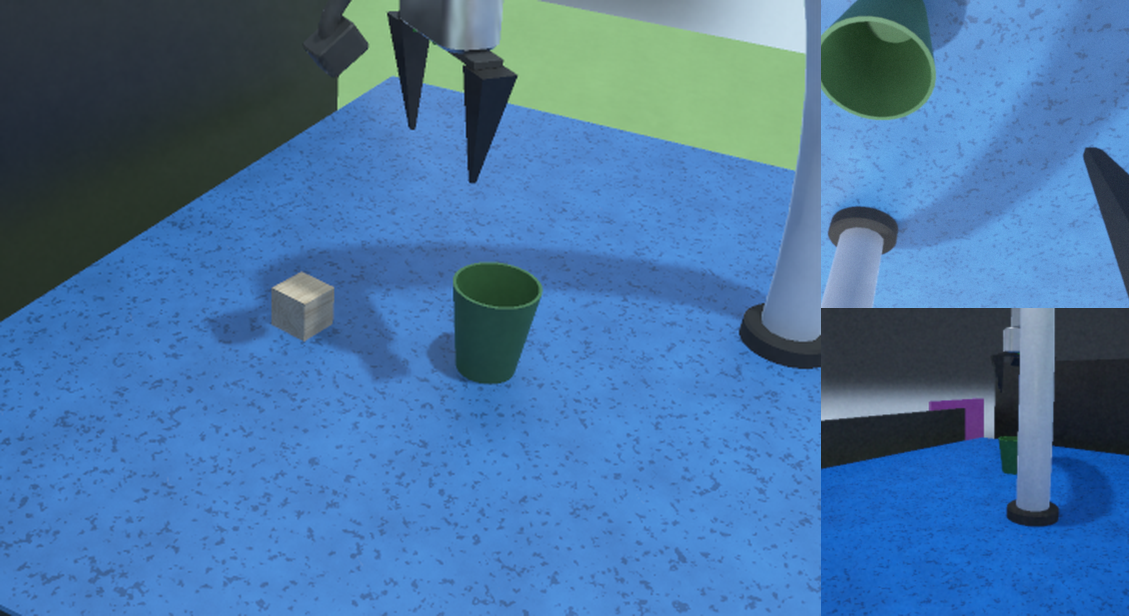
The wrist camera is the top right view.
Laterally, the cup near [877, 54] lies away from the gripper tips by 4.3 centimetres to the left.
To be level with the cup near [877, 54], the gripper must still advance 18.0 centimetres.
